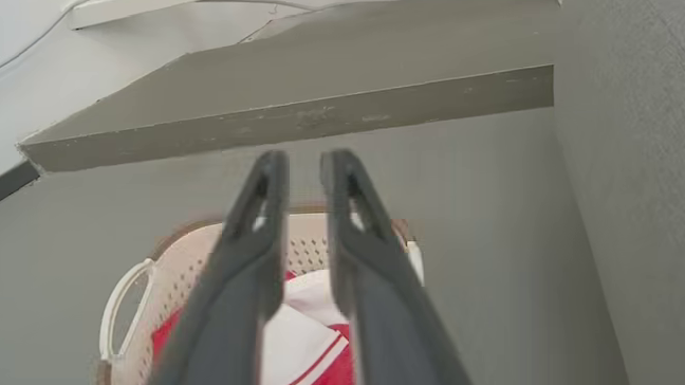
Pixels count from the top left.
Operator: Give the depth of the point at (x=456, y=16) relative to the camera.
Robot: The distance between the lens and the point at (x=456, y=16) is 34.3 inches.
Operator: Please compute the straight-line distance between the point at (x=575, y=365) and the point at (x=582, y=63).
Robot: Taking depth into account, the point at (x=575, y=365) and the point at (x=582, y=63) are 10.6 inches apart.
Operator: What's the distance from my viewpoint to the point at (x=383, y=52)?
Robot: The point at (x=383, y=52) is at a depth of 33.3 inches.
Operator: Depth of the point at (x=664, y=260) from the viewer?
Robot: The camera is separated from the point at (x=664, y=260) by 11.9 inches.
Operator: Please tell me the depth of the point at (x=582, y=63) as seen from the camera.
Robot: The scene depth at the point at (x=582, y=63) is 17.0 inches.
